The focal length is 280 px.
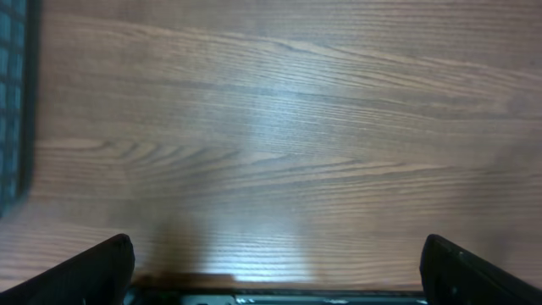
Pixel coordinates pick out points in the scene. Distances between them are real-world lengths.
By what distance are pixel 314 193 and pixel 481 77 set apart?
12.68 inches

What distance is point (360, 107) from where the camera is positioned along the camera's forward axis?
0.41 m

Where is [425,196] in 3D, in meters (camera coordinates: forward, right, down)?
(0.433, 0.244, 0.070)

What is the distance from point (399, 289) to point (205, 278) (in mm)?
308

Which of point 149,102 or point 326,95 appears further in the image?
point 326,95

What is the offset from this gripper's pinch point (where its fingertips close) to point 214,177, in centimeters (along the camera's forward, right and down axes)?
(30.0, -8.1, 0.1)

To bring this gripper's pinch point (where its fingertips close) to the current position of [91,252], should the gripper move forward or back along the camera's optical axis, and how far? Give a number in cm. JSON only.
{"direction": "back", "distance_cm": 2.1}

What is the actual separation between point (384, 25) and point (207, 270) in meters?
0.45

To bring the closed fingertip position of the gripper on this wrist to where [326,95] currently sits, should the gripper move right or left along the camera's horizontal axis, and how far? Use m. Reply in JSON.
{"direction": "right", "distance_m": 0.081}

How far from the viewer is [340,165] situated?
41.4cm

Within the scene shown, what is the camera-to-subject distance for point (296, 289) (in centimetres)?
42.0

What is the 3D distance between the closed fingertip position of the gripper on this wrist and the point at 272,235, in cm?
32.8

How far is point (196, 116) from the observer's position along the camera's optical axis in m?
0.39

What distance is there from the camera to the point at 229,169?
397mm

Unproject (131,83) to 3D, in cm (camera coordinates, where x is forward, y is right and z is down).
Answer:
(37.4, -19.1, -9.5)

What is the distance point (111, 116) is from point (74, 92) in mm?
57

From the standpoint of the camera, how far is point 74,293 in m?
0.06

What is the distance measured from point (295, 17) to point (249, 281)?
0.39 metres

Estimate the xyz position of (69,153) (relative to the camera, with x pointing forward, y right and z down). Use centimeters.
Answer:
(37.1, -27.5, 0.1)

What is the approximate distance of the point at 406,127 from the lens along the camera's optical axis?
421 millimetres

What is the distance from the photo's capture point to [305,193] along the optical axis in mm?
411

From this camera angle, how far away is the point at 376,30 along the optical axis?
0.41 meters

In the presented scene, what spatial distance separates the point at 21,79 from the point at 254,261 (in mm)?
375
